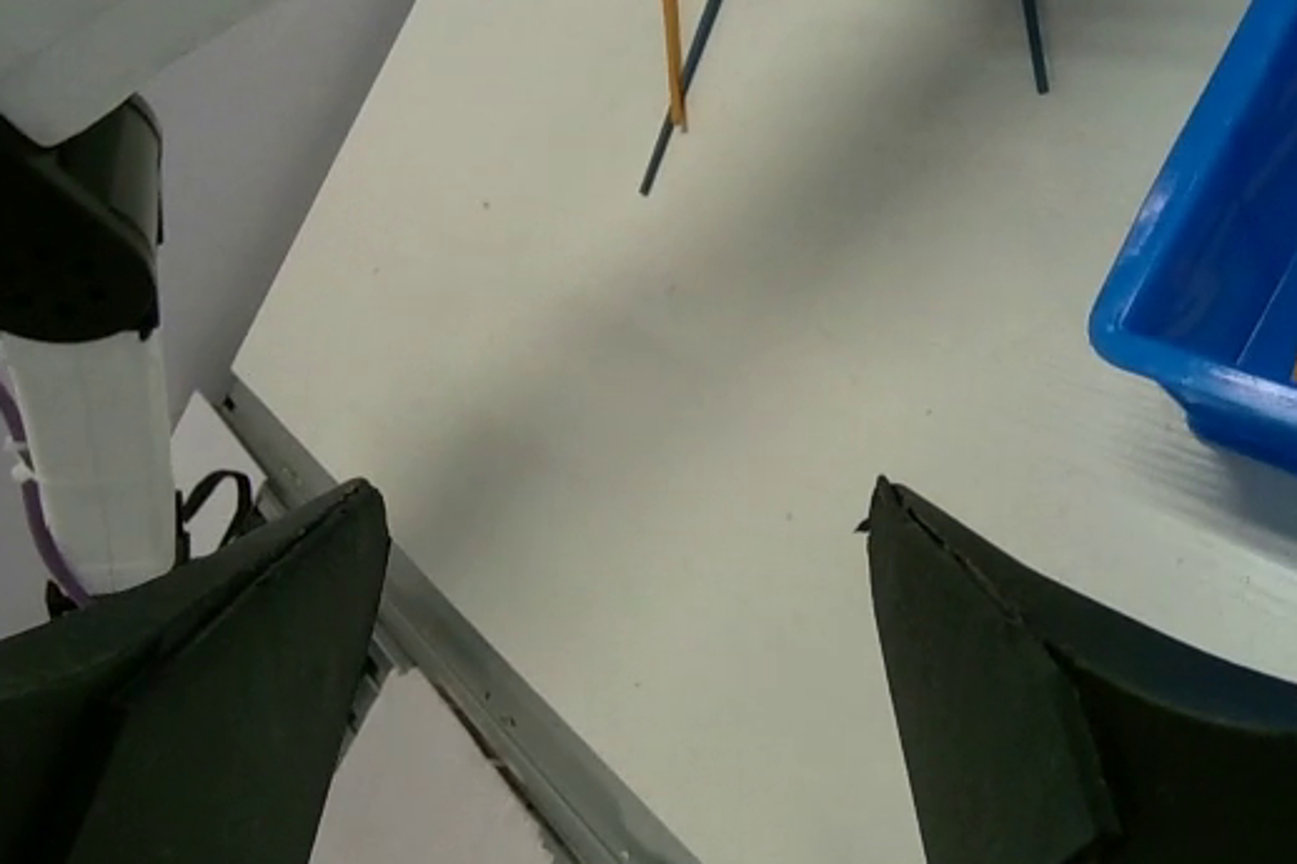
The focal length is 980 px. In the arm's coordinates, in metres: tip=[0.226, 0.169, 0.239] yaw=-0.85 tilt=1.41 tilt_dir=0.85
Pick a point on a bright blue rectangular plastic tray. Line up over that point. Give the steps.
Bright blue rectangular plastic tray: at (1220, 364)
Spot straight below the gripper: (1110, 704)
Gap right in the picture ≈ 0.065 m
Gap up in the picture ≈ 0.062 m
Picture right, in the arm's axes = (cos(yaw), sin(yaw)) = (cos(-0.85), sin(-0.85)) = (0.660, -0.751)
Picture up, in the arm's axes = (-sin(yaw), cos(yaw)) = (0.751, 0.660)
Move = gap right * picture right + gap up * picture up = 0.065 * (0.660, -0.751) + 0.062 * (0.751, 0.660) = (0.089, -0.008) m
Goal = tip + move = (0.226, 0.169) + (0.089, -0.008) = (0.315, 0.161) m
Length of the move = sqrt(0.089^2 + (-0.008)^2) = 0.089 m
Already lined up (within 0.02 m)? 0.089 >= 0.02, so no
